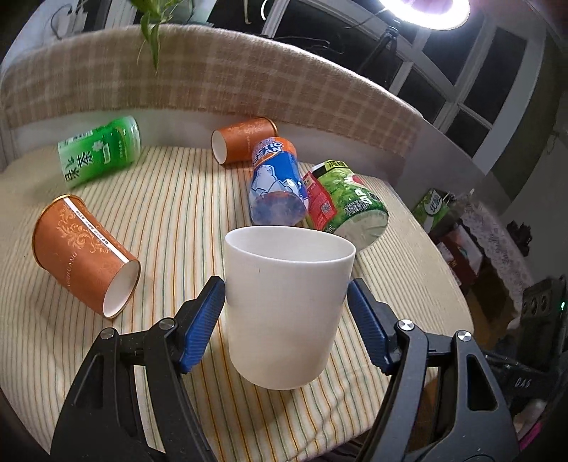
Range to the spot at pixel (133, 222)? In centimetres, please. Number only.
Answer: 18.7
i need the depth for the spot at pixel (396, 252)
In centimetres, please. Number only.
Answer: 30.8
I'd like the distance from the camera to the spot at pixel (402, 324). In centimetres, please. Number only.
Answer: 7.1
